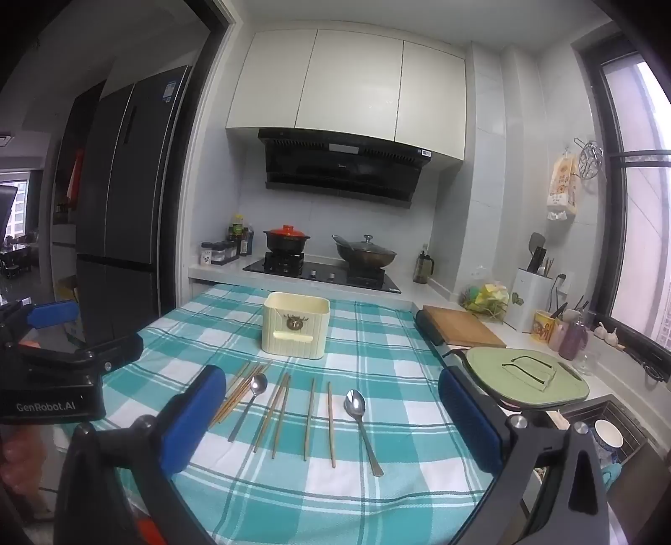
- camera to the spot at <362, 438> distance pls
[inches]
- 15.3 in
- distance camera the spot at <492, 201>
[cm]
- 101.6 cm
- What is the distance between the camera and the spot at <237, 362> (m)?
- 0.557 m
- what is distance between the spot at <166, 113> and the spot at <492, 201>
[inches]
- 64.3 in
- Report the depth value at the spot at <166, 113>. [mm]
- 827 mm
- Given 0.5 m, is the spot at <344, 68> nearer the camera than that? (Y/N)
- N
